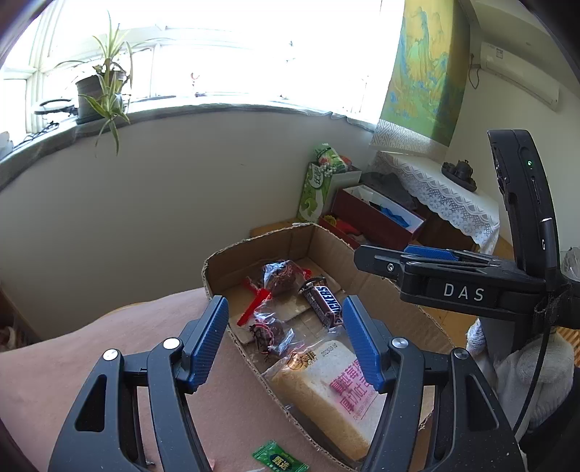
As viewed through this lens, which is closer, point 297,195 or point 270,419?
point 270,419

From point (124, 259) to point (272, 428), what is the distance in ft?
2.010

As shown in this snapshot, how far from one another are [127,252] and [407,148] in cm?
142.4

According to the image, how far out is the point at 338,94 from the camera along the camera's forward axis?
1554 millimetres

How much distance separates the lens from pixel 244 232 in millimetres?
797

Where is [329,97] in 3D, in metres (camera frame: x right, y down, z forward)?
(0.356, -1.174, 1.528)

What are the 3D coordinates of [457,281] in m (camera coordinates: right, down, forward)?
(0.085, 0.020, 0.085)

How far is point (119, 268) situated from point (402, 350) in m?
0.721

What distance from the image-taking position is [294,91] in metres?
1.344

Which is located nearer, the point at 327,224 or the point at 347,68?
the point at 327,224

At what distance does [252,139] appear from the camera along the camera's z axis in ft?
1.958

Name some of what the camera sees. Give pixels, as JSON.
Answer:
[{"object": "pink cloth", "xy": [90, 340]}, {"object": "green sachet", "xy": [280, 459]}]

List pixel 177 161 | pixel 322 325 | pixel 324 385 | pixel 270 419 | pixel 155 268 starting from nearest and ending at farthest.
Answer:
pixel 324 385, pixel 270 419, pixel 322 325, pixel 177 161, pixel 155 268

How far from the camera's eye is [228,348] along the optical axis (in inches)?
8.42

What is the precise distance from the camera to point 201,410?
15.4cm

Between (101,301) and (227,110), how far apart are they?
71.2 centimetres

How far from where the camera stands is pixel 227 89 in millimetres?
1078

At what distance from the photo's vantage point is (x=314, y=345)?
0.550 ft
